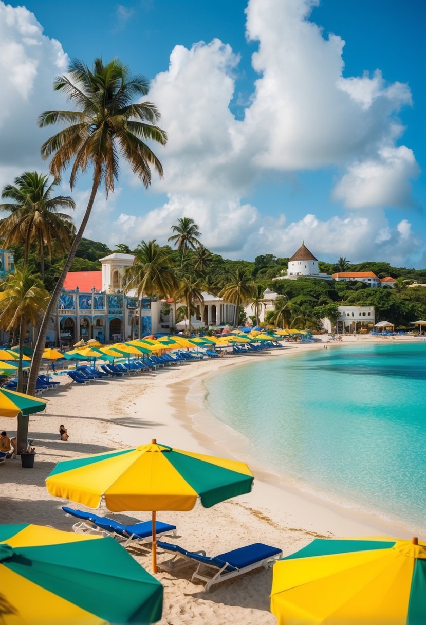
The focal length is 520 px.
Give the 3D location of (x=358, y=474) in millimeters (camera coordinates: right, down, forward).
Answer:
(3680, 4089, 13047)

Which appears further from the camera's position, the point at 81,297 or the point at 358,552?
the point at 81,297

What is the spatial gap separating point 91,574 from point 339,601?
5.48ft

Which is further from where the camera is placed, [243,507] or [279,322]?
[279,322]

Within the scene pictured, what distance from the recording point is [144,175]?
712 inches

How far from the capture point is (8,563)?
3385 millimetres

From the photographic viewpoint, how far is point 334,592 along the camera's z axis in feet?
11.6

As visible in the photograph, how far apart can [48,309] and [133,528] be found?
10.6 m

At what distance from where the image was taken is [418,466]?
1360 centimetres

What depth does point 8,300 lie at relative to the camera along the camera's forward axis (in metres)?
20.4

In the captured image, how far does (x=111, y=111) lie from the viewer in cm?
1742

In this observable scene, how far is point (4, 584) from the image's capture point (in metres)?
3.23

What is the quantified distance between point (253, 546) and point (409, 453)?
31.5 ft

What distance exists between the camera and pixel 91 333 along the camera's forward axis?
45844mm

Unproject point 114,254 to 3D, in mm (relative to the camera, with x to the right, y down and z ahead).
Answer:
(-9964, -5869, 52344)

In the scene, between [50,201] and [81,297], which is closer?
[50,201]

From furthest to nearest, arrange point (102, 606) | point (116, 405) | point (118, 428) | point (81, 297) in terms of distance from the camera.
point (81, 297), point (116, 405), point (118, 428), point (102, 606)

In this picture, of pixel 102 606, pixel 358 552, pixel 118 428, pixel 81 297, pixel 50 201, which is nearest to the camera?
pixel 102 606

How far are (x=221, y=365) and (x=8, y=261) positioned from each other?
17971 millimetres

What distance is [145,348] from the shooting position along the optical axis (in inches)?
1287

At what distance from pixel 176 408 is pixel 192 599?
50.7 ft

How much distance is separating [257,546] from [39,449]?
758 cm

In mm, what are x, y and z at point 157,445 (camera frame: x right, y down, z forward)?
(-675, 1621, 6270)
